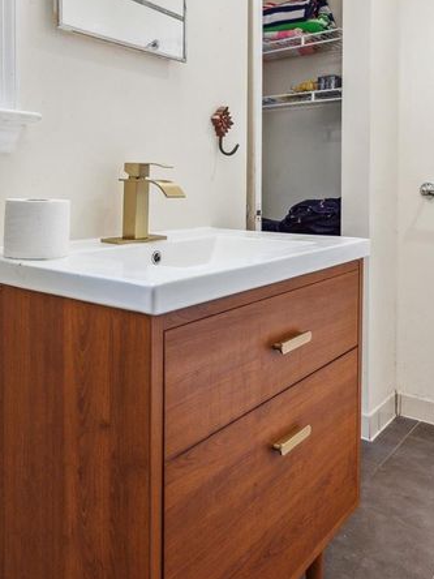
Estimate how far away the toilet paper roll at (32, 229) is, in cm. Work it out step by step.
Edges: (3, 229), (70, 229)
Actual size: about 10.5 cm
Size in the image = 70 - 3 = 67 px
Focal length: about 540 px
Distance = focal length * actual size / size in the image = 540 * 10.5 / 67 = 84.6 cm
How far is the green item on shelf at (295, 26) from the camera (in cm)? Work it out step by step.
Edges: (264, 26), (333, 25)
Actual size: about 27.5 cm
Size in the image = sqrt((333 - 264)^2 + (26 - 25)^2) = 69 px
Distance = focal length * actual size / size in the image = 540 * 27.5 / 69 = 215.2 cm
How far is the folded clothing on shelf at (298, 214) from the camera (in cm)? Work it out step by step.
Edges: (262, 219), (340, 219)
Actual size: about 31.7 cm
Size in the image = 340 - 262 = 78 px
Distance = focal length * actual size / size in the image = 540 * 31.7 / 78 = 219.5 cm
